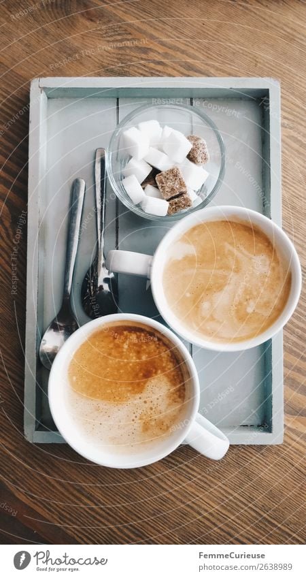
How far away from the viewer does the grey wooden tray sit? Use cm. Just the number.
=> 60
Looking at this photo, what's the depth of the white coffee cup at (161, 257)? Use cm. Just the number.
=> 55
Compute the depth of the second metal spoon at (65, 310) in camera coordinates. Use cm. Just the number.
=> 59
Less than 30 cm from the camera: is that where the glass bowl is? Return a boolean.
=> false
